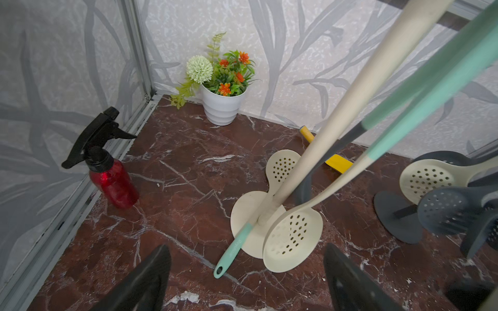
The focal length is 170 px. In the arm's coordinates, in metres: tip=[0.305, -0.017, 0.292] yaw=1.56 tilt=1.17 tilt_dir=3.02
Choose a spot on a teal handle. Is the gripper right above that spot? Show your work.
Teal handle: at (225, 261)
Going straight down, the gripper lands at: (209, 290)
Gap right in the image ≈ 0.023 m
Gap up in the image ≈ 0.040 m
Image right, in the arm's axes = (cos(yaw), sin(yaw)) = (cos(1.56), sin(1.56)) = (0.011, 1.000)
Image up, in the arm's axes = (-sin(yaw), cos(yaw)) = (-1.000, 0.011)
Move = gap right · image right + gap up · image up = 0.023 · (0.011, 1.000) + 0.040 · (-1.000, 0.011) = (-0.040, 0.023) m
Goal = tip + move = (0.305, -0.017) + (-0.040, 0.023) = (0.265, 0.006) m
Distance to move = √((-0.040)² + 0.023²) = 0.046 m
Lined up (within 0.02 m)? 0.046 ≥ 0.02, so no
